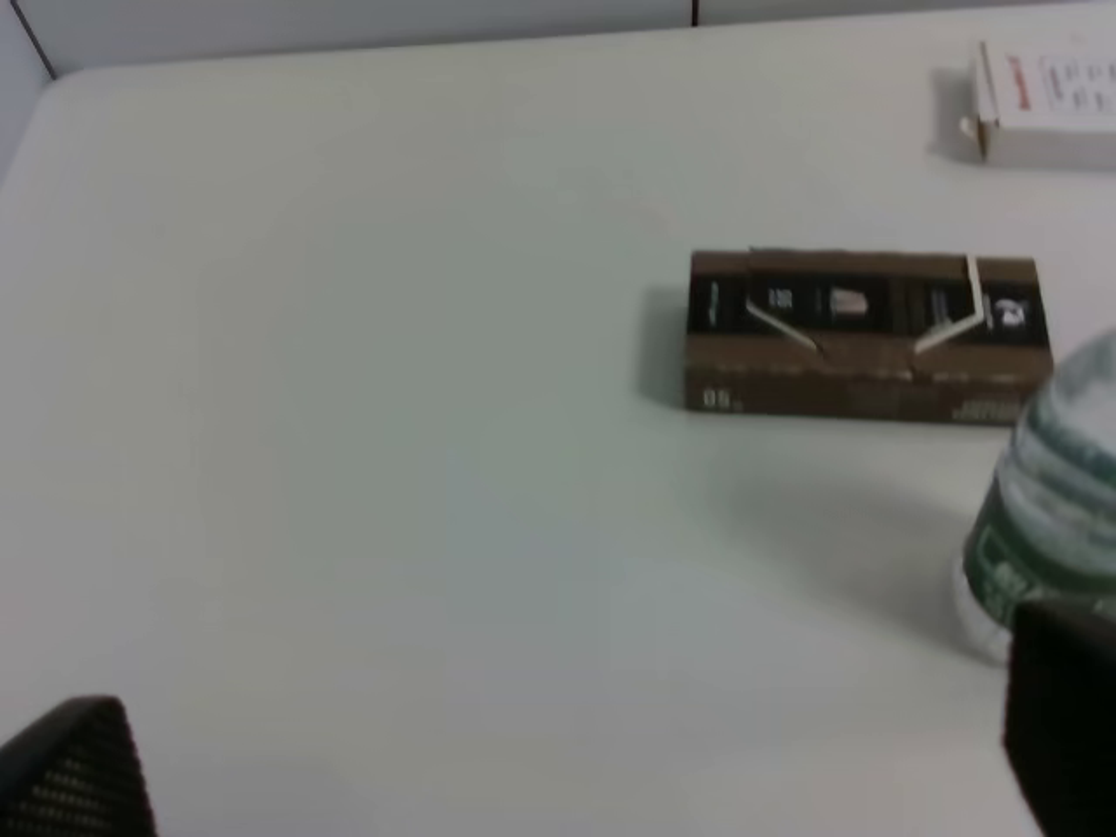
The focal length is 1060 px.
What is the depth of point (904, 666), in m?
0.40
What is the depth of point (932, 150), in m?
0.57
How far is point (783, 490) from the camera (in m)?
0.45
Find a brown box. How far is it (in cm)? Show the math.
Position in the image: (867, 337)
Edge pixels: (686, 326), (1050, 343)
Size in pixels = sqrt((1050 - 686)^2 + (343 - 326)^2) = 364 px
Physical size: about 15.0 cm
Distance = focal length * physical size / size in pixels = 1060 * 15.0 / 364 = 43.7 cm
